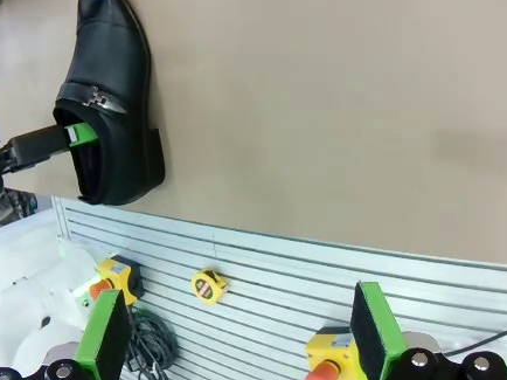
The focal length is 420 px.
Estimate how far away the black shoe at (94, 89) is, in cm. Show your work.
Physical size: about 10.4 cm
Edge pixels: (58, 94), (149, 83)
Size in pixels = sqrt((149 - 58)^2 + (94 - 83)^2) = 92 px
Distance = focal length * physical size / size in pixels = 420 * 10.4 / 92 = 47.5 cm
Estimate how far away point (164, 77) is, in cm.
46.6
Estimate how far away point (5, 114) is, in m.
0.745
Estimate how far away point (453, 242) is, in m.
0.325
